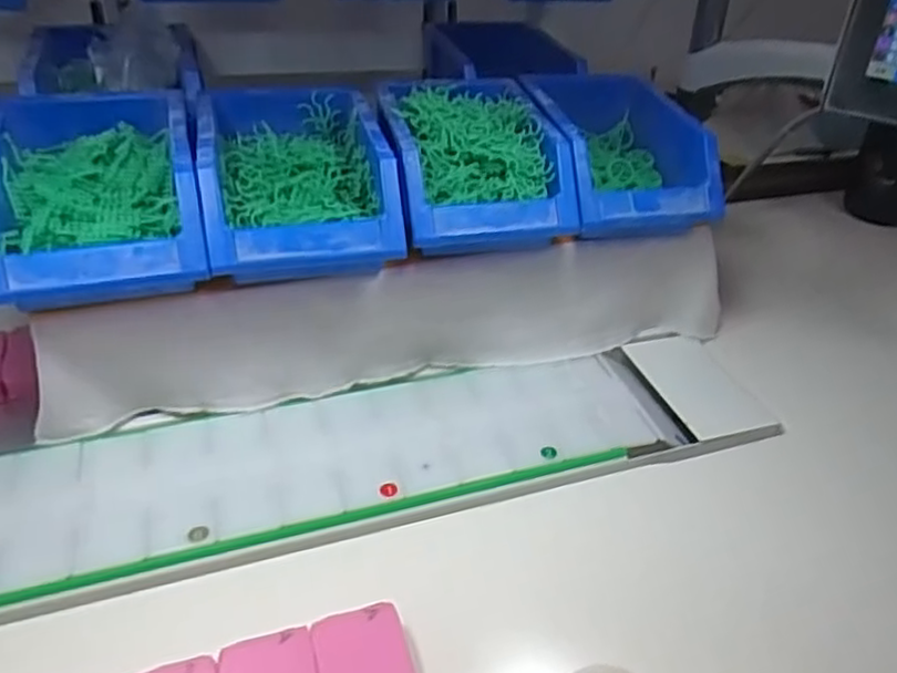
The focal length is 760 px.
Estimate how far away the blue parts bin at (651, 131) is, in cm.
63.9
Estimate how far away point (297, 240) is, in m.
0.505
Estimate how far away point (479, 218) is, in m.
0.549
